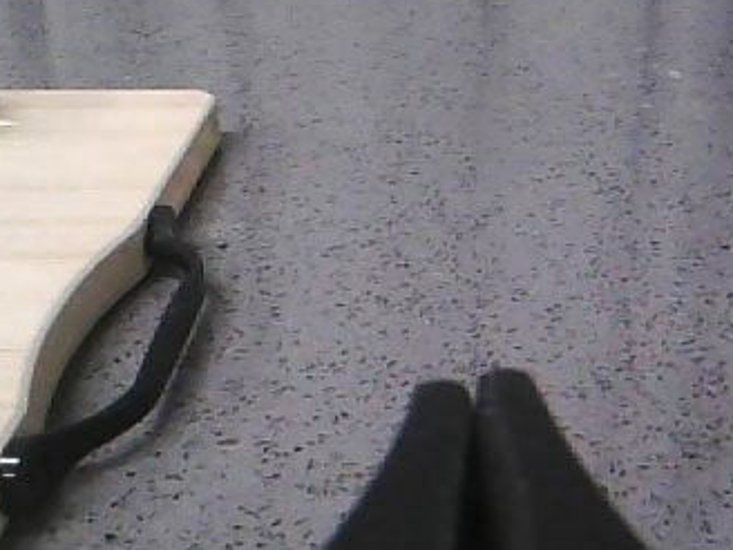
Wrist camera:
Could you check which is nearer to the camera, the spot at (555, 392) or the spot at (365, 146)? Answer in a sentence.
I'd say the spot at (555, 392).
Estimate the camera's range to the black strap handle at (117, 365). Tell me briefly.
282 mm from the camera.
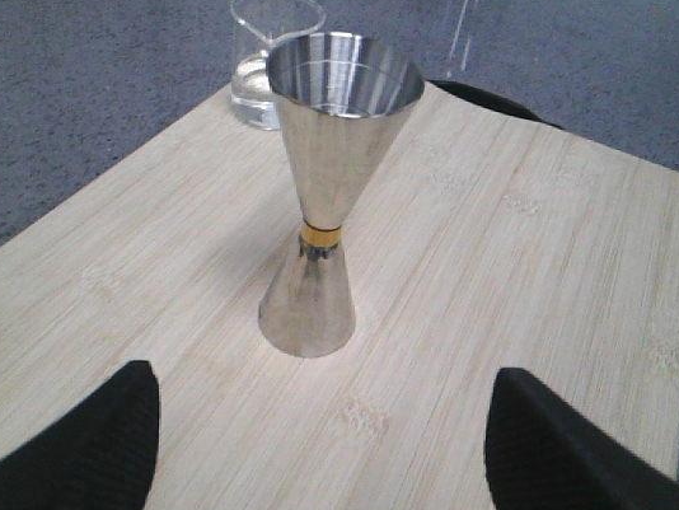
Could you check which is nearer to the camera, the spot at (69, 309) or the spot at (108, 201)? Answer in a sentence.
I'd say the spot at (69, 309).
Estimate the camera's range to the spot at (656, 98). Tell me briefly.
474 mm from the camera.
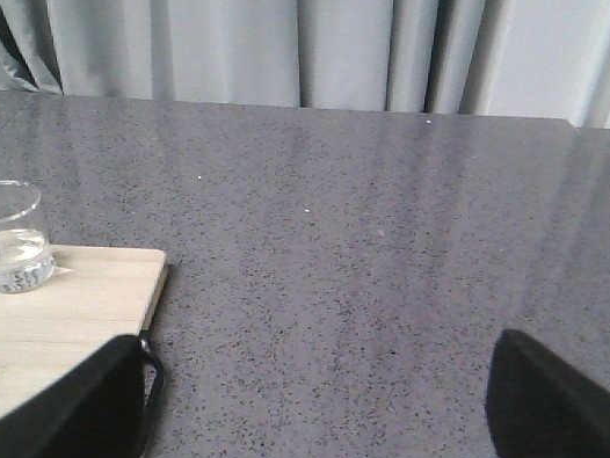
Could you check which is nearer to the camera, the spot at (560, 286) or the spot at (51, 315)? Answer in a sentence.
I'd say the spot at (51, 315).
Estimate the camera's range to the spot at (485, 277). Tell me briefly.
456 mm from the camera.
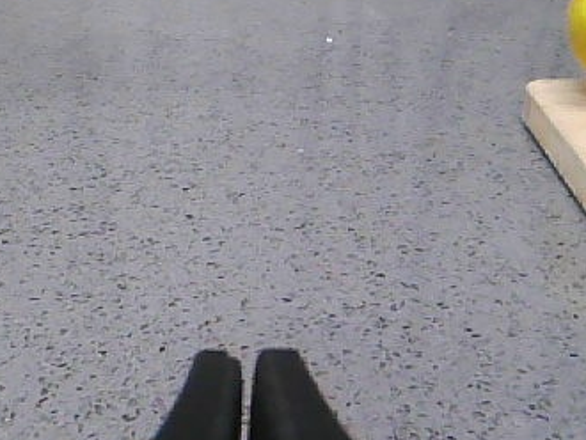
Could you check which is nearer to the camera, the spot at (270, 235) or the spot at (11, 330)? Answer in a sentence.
I'd say the spot at (11, 330).
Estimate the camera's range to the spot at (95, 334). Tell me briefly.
263 mm from the camera.
